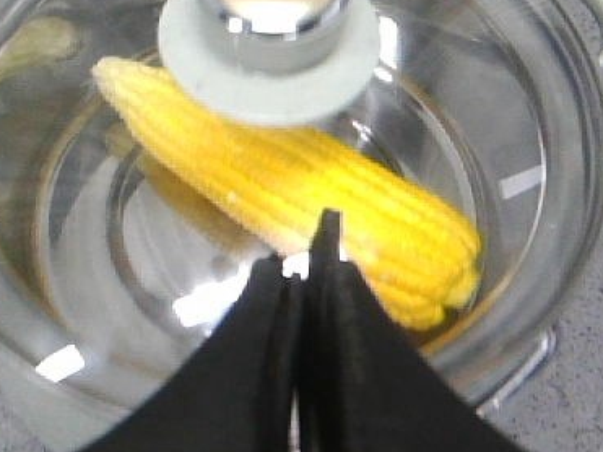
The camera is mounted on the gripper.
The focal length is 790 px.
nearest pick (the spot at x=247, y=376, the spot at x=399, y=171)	The spot at x=247, y=376
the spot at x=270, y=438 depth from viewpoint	3.1 inches
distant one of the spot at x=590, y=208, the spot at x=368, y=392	The spot at x=590, y=208
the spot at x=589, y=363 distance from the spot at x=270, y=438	13.2 inches
